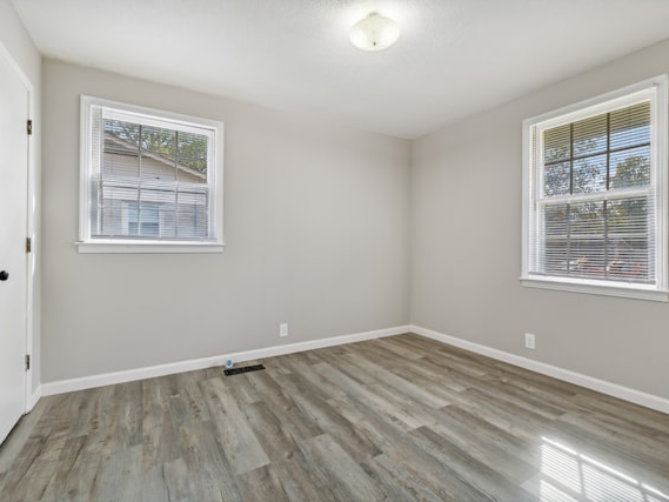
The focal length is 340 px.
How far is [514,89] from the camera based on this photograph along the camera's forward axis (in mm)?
3162

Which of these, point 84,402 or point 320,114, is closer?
point 84,402

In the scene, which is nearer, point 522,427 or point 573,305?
point 522,427

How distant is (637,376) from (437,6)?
9.81 ft

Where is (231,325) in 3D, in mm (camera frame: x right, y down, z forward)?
(-1038, 744, 3352)

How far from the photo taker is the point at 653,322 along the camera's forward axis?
2.47 metres

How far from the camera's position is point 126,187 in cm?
292

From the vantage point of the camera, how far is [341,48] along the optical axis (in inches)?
98.2

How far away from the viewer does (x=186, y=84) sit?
10.00 feet

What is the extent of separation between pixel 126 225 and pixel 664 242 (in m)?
4.23

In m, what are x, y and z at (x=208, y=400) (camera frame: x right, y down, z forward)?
(-0.96, 1.14, 2.54)

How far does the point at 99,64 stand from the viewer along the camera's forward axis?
2710 mm

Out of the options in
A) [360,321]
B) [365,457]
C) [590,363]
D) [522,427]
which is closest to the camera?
[365,457]

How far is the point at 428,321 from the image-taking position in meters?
4.36

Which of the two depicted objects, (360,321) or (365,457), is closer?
(365,457)

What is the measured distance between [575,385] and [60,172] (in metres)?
4.57

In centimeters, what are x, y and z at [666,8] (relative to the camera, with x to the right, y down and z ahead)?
(206, -150, 210)

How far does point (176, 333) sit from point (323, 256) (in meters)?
1.72

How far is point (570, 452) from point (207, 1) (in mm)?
3401

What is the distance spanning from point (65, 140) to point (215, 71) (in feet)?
4.34

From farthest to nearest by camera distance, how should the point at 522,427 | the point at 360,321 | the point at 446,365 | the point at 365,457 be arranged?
the point at 360,321 > the point at 446,365 > the point at 522,427 > the point at 365,457

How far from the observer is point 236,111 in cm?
337

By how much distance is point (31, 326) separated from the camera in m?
2.37
